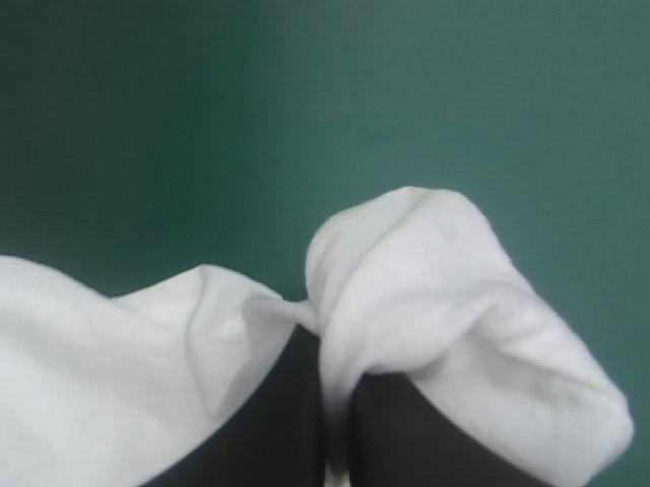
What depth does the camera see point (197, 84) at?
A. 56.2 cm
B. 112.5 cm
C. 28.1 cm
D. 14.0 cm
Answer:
C
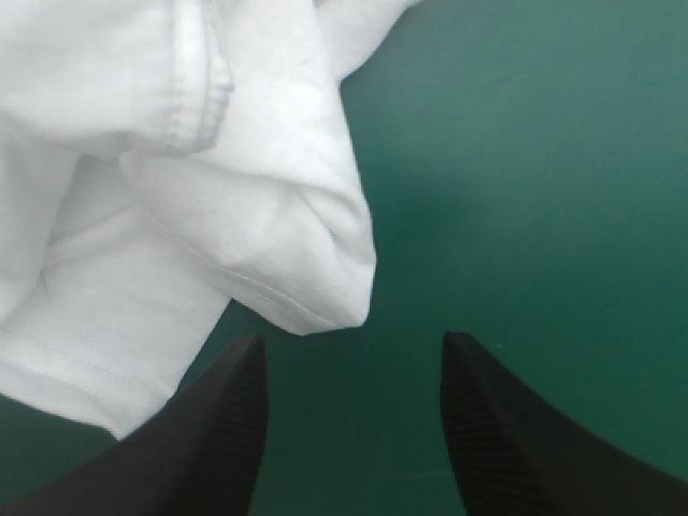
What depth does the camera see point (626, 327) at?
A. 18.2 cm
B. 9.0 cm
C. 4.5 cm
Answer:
A
